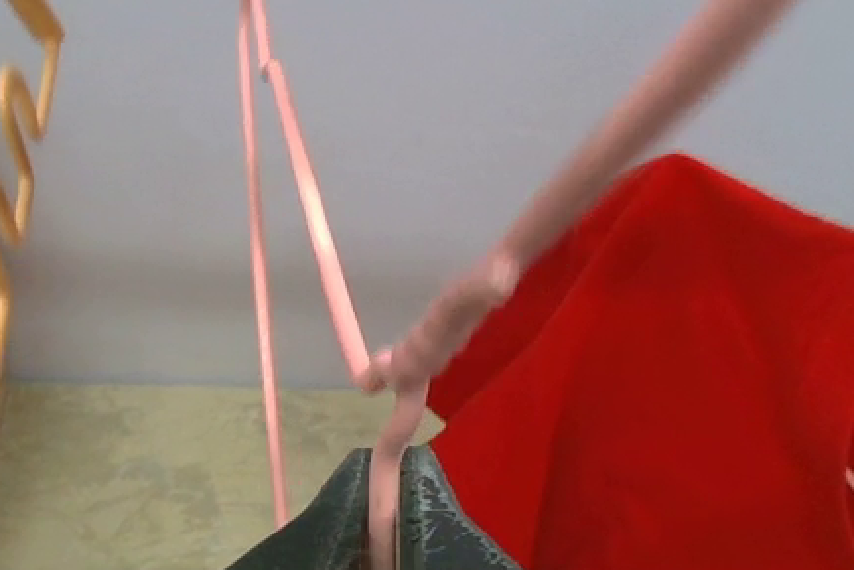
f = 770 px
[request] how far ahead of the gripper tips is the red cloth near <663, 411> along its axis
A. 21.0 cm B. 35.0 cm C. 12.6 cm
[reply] C
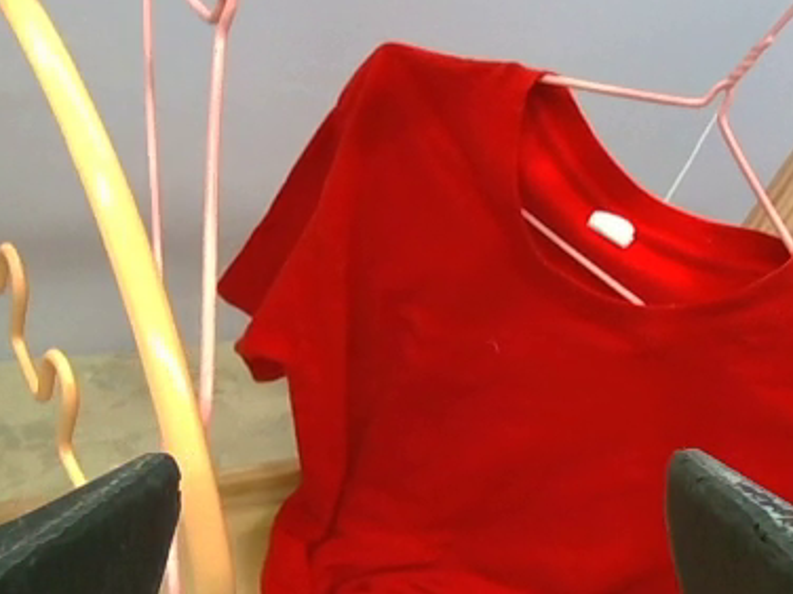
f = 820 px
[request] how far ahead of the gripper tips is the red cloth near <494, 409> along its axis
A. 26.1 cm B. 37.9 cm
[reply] A
